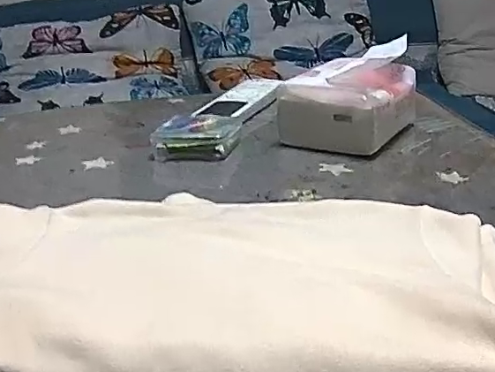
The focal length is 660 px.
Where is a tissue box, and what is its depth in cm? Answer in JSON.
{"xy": [352, 112], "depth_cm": 51.0}
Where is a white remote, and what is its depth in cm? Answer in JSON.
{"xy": [249, 96], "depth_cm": 66.5}
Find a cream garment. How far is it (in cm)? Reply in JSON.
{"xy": [176, 299], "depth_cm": 29.2}
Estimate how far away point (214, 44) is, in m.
2.032
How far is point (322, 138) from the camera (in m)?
0.532
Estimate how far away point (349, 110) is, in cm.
51.0
